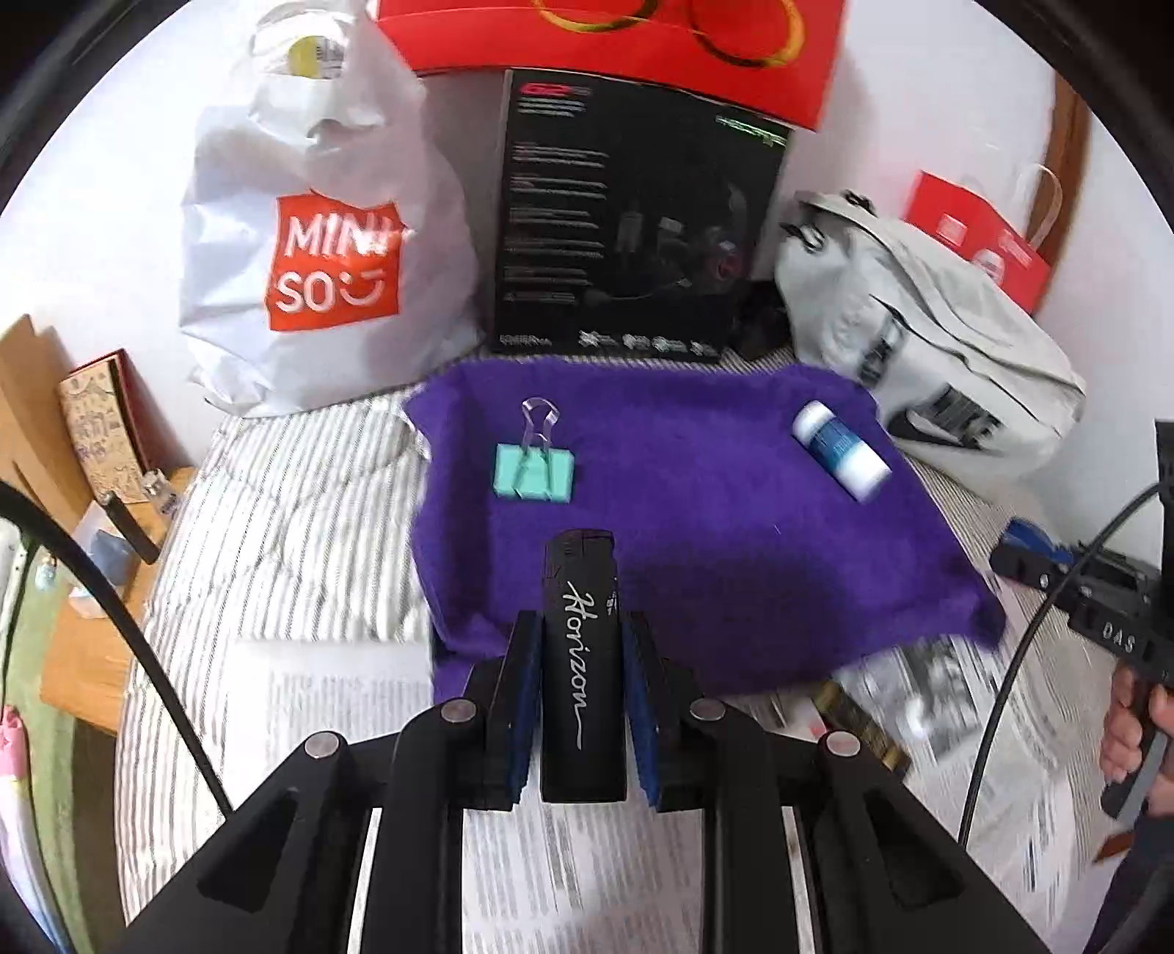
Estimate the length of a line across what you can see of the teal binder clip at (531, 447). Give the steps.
Real span ≈ 4.0 cm
Endpoints: (497, 445), (569, 451)
Apparent span = sqrt((569 - 497)^2 + (451 - 445)^2) = 72 px
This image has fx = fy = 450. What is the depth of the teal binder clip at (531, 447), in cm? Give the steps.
Depth = focal length * real span / apparent span = 450 * 4.0 / 72 = 25.0 cm
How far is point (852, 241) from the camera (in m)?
0.268
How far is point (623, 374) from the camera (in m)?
0.295
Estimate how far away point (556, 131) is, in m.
0.217
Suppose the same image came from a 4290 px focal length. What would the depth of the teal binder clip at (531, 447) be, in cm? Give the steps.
Depth = focal length * real span / apparent span = 4290 * 4.0 / 72 = 238.3 cm
